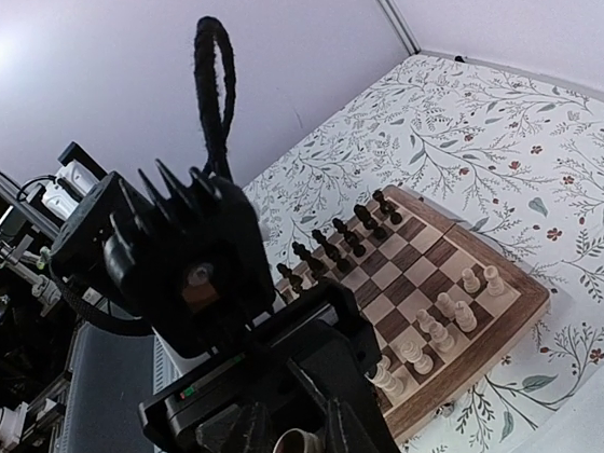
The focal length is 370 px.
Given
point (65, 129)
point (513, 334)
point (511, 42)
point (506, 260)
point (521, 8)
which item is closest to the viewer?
point (513, 334)

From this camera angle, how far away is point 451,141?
0.529 metres

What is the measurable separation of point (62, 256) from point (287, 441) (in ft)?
0.439

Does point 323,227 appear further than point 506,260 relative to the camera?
Yes

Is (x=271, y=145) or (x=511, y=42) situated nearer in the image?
(x=511, y=42)

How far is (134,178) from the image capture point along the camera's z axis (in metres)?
0.830

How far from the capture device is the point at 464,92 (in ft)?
1.934

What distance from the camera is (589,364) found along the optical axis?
232 millimetres

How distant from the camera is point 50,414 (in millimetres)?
696

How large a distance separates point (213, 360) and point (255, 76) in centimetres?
79.0

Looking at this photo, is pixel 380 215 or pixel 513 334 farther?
pixel 380 215

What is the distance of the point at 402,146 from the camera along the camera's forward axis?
0.599 m

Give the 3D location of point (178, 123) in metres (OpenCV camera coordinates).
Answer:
(-0.287, -0.241, 0.804)

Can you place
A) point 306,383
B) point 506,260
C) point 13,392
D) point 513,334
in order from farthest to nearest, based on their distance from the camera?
point 13,392, point 506,260, point 513,334, point 306,383

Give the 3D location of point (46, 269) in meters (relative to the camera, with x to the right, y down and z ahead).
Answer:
(-1.066, 0.177, 1.277)

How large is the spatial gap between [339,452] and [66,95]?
35.16 inches

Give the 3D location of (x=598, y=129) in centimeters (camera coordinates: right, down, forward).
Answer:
(38.7, -12.6, 36.2)

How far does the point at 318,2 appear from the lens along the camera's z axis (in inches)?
29.88

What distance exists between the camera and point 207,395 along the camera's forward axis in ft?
0.390

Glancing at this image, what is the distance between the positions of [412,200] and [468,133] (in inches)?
6.54

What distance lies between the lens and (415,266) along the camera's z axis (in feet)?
1.283

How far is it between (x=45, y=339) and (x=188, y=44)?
3732mm

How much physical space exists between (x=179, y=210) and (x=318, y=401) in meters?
0.075
